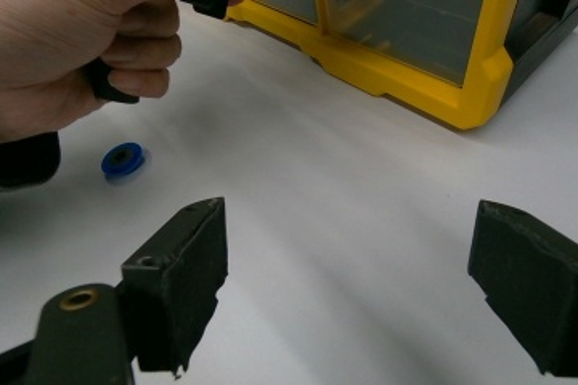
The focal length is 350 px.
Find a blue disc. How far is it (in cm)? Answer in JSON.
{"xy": [124, 159], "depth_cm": 24.1}
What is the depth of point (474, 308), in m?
0.16
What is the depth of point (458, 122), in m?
0.20
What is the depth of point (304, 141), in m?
0.23
